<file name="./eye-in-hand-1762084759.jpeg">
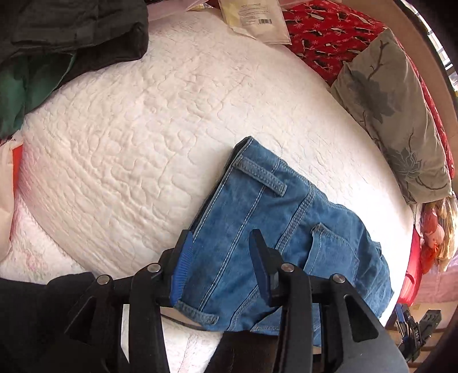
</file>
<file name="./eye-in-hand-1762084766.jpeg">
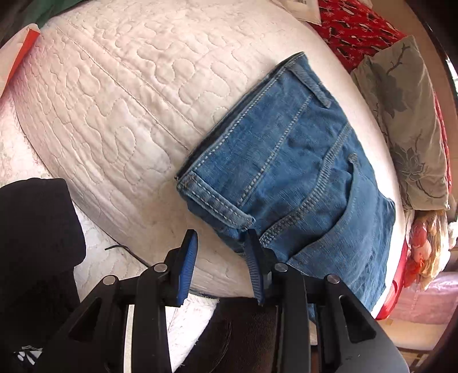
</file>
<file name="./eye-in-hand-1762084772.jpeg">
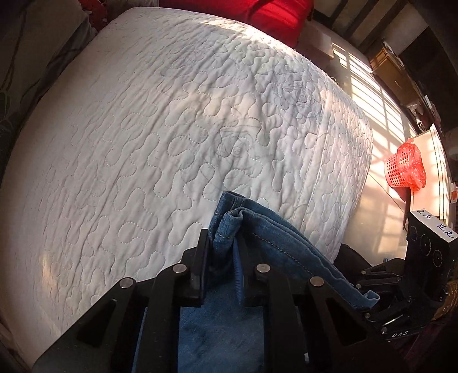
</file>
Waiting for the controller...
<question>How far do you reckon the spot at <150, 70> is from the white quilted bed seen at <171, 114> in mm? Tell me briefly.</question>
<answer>Close to 104mm.</answer>
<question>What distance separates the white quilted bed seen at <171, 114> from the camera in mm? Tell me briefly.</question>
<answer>It's roughly 230mm from the lens.</answer>
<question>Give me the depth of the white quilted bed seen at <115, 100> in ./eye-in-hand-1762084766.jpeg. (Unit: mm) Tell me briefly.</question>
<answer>It's 113mm away.</answer>
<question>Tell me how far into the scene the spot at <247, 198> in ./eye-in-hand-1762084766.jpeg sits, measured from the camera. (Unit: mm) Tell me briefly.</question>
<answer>Its depth is about 124mm.</answer>
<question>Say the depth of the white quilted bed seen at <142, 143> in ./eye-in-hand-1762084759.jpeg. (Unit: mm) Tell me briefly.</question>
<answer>Around 170mm.</answer>
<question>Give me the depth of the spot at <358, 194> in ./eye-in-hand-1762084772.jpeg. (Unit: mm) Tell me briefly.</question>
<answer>Looks like 294mm.</answer>
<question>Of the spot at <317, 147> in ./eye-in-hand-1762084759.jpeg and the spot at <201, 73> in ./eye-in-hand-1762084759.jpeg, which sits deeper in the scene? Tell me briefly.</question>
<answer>I'd go with the spot at <317, 147> in ./eye-in-hand-1762084759.jpeg.</answer>
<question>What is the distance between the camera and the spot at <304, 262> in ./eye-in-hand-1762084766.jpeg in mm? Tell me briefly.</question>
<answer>149mm or so.</answer>
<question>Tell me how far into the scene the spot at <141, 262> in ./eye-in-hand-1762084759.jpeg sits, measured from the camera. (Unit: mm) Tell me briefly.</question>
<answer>It's about 163mm away.</answer>
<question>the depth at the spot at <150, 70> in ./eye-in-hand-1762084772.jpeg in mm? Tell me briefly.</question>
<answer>Around 230mm.</answer>
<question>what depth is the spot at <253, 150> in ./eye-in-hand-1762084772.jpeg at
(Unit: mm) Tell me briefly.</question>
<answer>Roughly 243mm from the viewpoint.</answer>
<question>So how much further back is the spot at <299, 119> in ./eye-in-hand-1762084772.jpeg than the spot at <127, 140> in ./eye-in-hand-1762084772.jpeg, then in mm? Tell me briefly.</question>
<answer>Looks like 51mm.</answer>
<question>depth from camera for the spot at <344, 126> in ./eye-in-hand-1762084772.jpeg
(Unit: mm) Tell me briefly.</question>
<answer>Depth: 293mm.</answer>
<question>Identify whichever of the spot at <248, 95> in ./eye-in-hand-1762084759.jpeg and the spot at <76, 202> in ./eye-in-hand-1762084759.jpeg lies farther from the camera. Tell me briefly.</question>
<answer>Looks like the spot at <248, 95> in ./eye-in-hand-1762084759.jpeg.</answer>
